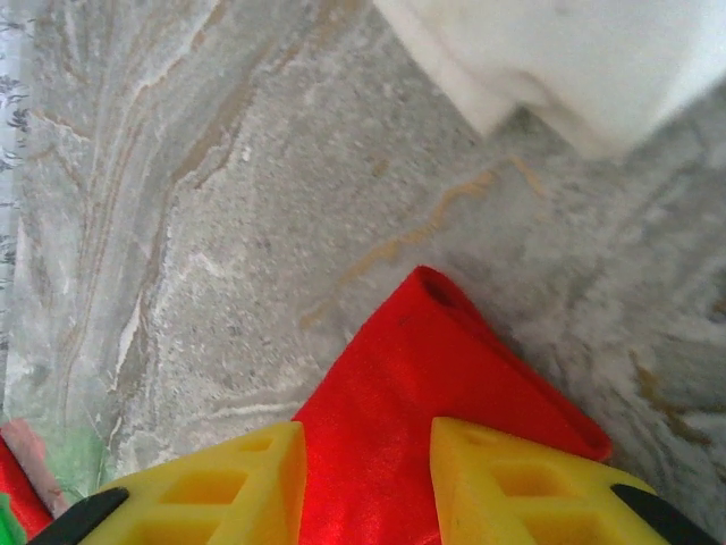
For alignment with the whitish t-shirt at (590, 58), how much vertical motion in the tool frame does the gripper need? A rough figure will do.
It's 7 centimeters up.
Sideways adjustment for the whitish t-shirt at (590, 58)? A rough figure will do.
Close to 2 centimeters to the right.
